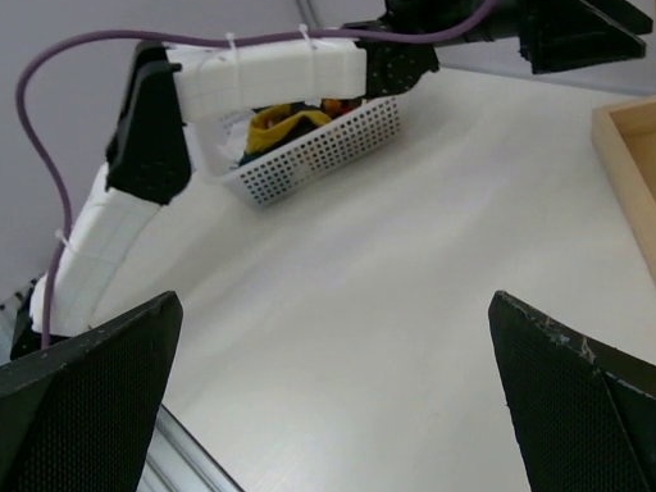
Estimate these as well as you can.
> Depth estimate for the point at (490, 165), please. I need it in inches. A rough figure will do. Reply in plain English.
Somewhere near 27 inches.
> What's the z-distance of the point at (598, 36) from the camera, in inches? A rough figure will do. Reply in plain English.
The depth is 16 inches.
> What's the camera's distance to the point at (420, 269), in inches? A rough figure will do. Reply in plain English.
Somewhere near 24 inches.
